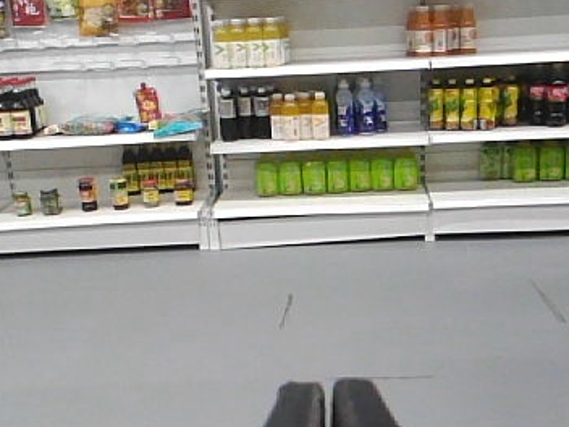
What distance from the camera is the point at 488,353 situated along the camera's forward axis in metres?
2.179

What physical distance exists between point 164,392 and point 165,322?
456 millimetres

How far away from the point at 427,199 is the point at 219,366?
1262 millimetres

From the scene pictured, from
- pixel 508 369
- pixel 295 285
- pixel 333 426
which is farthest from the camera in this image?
pixel 295 285

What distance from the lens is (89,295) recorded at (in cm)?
281.1

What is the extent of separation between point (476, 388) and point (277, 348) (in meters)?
0.593

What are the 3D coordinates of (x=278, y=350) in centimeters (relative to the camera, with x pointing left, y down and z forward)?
(1.8, 39.4, 228.5)

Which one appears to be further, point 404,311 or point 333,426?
point 404,311

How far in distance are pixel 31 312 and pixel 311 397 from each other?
2667 millimetres

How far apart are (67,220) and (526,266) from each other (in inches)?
71.66

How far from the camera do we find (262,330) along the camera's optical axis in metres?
2.414

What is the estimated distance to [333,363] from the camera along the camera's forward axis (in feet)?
7.192

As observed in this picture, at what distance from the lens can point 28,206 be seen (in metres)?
3.422

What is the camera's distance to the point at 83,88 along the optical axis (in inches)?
136.54

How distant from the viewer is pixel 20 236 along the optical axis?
3.302m

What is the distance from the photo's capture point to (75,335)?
248.0 centimetres

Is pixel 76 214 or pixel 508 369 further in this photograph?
pixel 76 214

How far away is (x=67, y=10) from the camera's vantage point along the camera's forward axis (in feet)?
11.175

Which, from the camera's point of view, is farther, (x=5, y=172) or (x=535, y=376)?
(x=5, y=172)

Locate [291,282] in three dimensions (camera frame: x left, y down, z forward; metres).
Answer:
(-0.023, 0.242, 2.783)

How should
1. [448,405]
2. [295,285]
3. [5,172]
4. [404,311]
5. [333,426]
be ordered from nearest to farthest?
[333,426], [448,405], [404,311], [295,285], [5,172]

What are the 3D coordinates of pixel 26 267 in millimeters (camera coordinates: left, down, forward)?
(990, 211, 3130)

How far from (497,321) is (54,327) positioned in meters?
1.372
